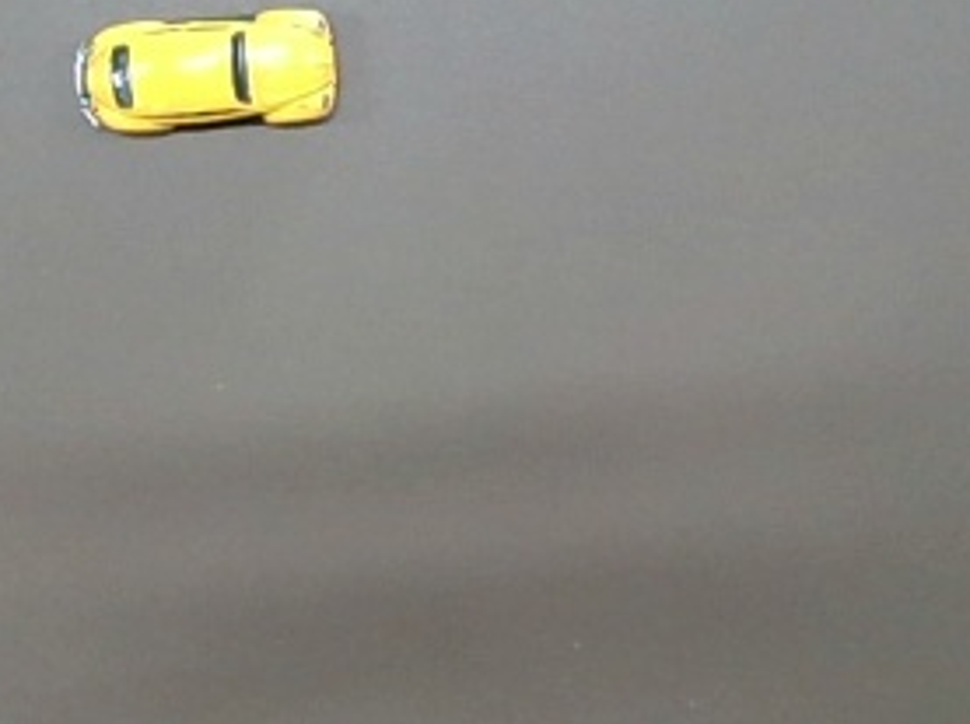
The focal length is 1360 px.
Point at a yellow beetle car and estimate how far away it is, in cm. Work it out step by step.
Location: (176, 71)
Opposite edges: (75, 77), (334, 64)
Size in the image = √((334 - 75)² + (77 - 64)²) = 259 px
Actual size ≈ 10.9 cm
Distance from the camera = focal length · actual size / size in the image = 1360 · 10.9 / 259 = 57.2 cm
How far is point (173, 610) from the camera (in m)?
0.623
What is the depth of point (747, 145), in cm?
58.6
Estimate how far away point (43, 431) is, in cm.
61.2
